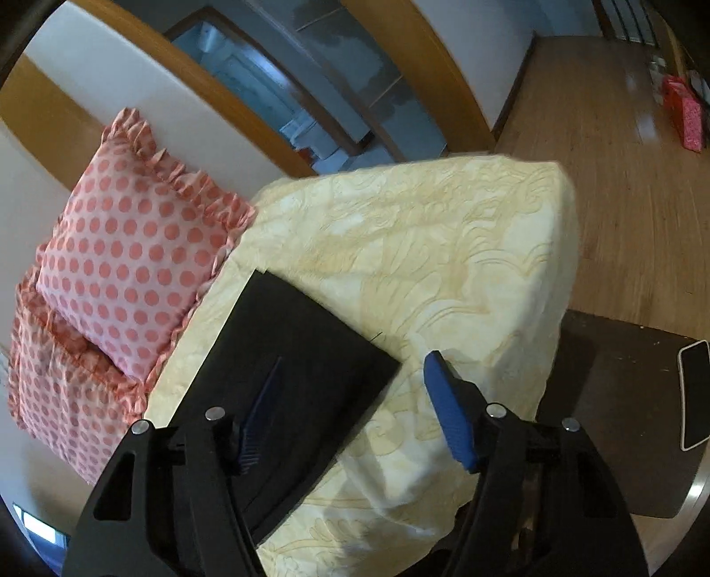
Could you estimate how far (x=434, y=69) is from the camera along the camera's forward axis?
957mm

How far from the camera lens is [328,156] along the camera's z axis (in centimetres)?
257.6

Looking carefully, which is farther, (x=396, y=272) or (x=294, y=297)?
(x=294, y=297)

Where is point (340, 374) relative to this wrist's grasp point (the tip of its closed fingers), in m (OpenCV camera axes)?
(-0.009, 0.012, 0.020)

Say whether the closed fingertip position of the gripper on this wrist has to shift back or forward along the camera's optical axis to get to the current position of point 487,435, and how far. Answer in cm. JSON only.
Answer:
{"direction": "back", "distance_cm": 6.2}

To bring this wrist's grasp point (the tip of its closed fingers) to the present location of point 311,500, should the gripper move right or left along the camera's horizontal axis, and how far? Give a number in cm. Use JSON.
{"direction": "left", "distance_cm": 2.5}

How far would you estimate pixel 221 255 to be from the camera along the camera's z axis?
16.72 inches

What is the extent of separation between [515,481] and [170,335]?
0.533 m

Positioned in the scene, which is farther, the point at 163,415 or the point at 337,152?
the point at 337,152

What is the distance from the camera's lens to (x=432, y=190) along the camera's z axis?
18.6 centimetres

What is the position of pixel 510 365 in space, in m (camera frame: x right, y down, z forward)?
(0.072, 0.035, 0.108)

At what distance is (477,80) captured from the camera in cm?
105.4

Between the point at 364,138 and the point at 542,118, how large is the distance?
4.860ft

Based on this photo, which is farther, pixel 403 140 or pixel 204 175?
pixel 403 140

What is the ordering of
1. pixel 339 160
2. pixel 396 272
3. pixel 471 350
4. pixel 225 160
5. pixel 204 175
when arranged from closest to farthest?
pixel 471 350 → pixel 396 272 → pixel 204 175 → pixel 225 160 → pixel 339 160

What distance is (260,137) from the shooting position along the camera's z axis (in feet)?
1.966

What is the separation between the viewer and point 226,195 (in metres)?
0.480

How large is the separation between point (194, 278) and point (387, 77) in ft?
4.406

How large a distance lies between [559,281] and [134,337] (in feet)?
1.929

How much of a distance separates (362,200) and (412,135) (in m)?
1.290

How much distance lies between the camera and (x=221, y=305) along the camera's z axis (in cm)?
33.2

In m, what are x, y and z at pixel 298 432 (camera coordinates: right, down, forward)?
(-0.033, 0.085, 0.144)

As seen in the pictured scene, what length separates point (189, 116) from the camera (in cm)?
47.5

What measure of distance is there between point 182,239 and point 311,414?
1.309 feet

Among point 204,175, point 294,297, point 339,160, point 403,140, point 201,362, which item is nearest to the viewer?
point 294,297

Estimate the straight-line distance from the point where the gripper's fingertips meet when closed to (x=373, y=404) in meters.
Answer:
0.025

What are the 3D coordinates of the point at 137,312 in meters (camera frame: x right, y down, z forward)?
(-0.384, 0.042, 0.370)
